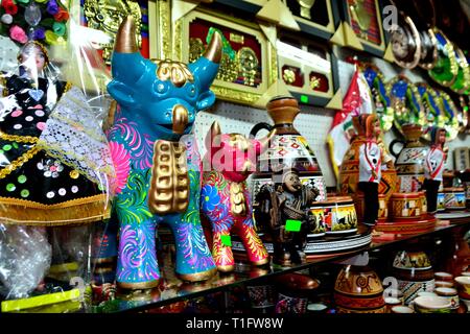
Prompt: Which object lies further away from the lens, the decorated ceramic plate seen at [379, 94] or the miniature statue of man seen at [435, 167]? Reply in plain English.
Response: The decorated ceramic plate is further.

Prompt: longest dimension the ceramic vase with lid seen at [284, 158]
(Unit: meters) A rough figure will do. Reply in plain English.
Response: 0.24 m or so.

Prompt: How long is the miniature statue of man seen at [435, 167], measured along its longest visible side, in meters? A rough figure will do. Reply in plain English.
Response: My estimate is 0.17 m.

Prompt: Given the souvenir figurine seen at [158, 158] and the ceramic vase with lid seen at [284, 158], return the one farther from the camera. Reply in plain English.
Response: My answer is the ceramic vase with lid.

